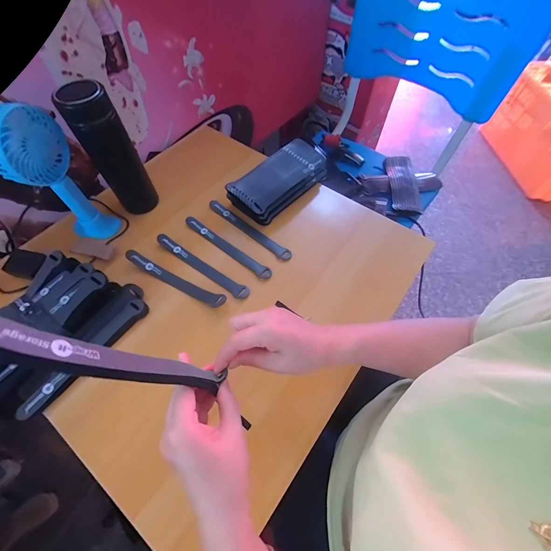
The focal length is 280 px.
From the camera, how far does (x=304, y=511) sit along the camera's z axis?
1.246ft

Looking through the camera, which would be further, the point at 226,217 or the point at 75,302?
the point at 226,217

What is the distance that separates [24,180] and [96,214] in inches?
4.76

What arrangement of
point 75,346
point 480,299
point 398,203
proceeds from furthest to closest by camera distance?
1. point 480,299
2. point 398,203
3. point 75,346

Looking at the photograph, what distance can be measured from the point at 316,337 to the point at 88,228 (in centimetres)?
49.3

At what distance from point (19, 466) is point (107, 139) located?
94.5 centimetres

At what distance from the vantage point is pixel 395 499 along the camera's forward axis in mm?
198

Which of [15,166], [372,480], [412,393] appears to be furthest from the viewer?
[15,166]

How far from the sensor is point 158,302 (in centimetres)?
47.0

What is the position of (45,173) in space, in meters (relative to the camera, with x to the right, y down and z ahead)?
(-0.355, -0.158, 0.431)

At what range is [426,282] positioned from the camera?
44.92 inches

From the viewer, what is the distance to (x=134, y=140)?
2.102ft

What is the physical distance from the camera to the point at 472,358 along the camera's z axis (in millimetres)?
241

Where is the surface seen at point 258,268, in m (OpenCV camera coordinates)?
(-0.031, -0.013, 0.491)

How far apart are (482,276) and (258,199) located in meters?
1.226

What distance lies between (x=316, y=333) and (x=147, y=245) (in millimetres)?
376

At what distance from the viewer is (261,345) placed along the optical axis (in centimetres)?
28.1

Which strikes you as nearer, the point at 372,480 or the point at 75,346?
the point at 75,346

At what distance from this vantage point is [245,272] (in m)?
0.482

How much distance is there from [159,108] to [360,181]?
518mm

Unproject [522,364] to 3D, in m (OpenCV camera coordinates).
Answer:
(0.186, 0.067, 0.210)

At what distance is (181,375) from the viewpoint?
246 millimetres

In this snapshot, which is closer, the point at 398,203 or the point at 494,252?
the point at 398,203
